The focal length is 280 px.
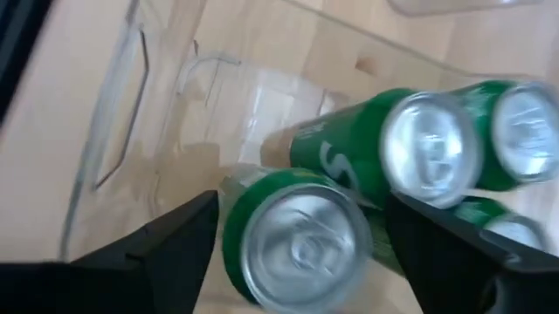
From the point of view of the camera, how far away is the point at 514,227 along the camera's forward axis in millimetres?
148

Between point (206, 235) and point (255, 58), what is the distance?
0.183 metres

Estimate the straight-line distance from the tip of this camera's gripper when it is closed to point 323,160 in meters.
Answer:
0.055

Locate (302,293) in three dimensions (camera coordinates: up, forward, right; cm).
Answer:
(-4.9, 10.2, 0.9)

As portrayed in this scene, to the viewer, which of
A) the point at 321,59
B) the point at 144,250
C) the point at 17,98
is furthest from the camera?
the point at 321,59

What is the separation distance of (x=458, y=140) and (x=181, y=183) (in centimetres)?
18.5

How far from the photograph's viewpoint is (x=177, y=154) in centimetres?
22.2

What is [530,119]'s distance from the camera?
14.7 centimetres

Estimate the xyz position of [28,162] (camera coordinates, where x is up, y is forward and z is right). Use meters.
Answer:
(-0.004, 0.197, -0.174)

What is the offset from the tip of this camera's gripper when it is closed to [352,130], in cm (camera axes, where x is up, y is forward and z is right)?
(3.1, 2.8, 2.5)

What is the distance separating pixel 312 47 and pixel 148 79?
0.139m

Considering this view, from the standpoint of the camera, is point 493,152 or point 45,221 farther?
point 45,221

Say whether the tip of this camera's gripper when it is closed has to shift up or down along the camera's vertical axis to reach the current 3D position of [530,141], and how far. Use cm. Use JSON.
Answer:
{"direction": "up", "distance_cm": 2.6}

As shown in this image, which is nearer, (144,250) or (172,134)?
(144,250)

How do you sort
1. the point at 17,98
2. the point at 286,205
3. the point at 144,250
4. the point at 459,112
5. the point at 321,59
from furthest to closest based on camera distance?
the point at 321,59
the point at 17,98
the point at 459,112
the point at 286,205
the point at 144,250

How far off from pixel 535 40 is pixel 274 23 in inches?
12.18

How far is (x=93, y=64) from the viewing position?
209 mm

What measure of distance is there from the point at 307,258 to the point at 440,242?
1.74 inches

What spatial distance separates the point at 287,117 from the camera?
24.6cm

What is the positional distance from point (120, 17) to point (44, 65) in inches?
2.51

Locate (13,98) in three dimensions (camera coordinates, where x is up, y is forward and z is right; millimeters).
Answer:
(40, 196, -183)

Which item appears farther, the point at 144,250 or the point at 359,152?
the point at 359,152

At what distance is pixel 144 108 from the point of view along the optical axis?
0.217m

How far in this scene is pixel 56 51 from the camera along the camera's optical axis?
0.203 metres

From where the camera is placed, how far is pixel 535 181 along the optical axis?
0.146 meters

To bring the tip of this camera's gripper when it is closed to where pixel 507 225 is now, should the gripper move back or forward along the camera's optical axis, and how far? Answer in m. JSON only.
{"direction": "forward", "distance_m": 0.038}

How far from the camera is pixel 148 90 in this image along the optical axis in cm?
21.8
